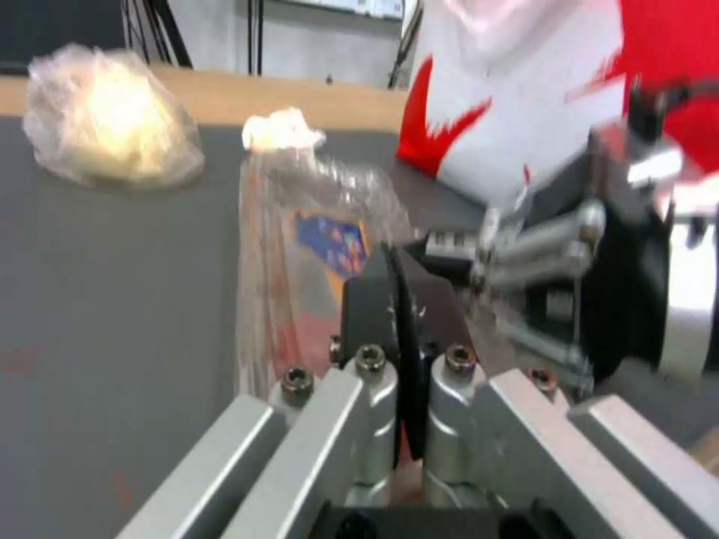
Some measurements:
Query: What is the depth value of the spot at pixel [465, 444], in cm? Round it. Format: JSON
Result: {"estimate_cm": 9}
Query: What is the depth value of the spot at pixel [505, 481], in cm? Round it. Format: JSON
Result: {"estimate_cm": 8}
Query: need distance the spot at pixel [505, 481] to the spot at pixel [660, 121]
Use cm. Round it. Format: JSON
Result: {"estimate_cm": 15}
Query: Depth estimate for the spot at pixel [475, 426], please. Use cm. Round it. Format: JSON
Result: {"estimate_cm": 9}
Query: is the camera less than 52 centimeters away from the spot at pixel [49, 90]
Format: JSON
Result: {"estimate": true}
